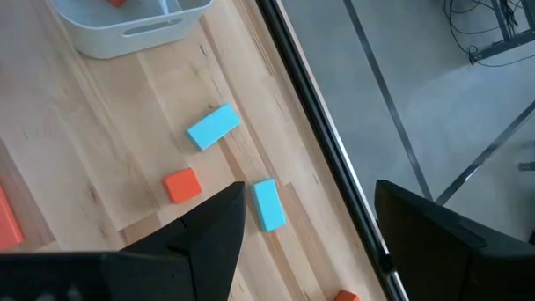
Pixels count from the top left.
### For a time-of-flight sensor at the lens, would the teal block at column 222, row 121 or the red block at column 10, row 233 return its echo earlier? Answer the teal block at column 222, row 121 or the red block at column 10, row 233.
the red block

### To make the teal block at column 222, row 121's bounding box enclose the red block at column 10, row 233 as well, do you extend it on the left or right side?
left

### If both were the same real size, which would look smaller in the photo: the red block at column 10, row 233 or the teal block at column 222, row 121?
the teal block

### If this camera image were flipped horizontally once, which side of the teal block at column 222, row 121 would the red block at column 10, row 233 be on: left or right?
right

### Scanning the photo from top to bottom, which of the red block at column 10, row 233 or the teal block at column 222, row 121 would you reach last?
the red block

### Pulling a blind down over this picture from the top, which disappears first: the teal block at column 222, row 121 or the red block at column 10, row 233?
the teal block

